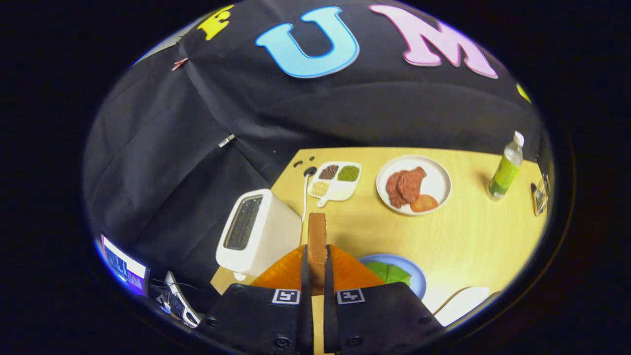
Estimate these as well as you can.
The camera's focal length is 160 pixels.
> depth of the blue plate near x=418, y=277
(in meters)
0.212 metres.
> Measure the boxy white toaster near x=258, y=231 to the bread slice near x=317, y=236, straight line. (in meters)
0.182 metres.
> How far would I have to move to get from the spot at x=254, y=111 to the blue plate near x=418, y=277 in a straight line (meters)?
0.920 metres.
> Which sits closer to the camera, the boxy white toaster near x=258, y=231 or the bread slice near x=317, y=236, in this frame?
The bread slice.
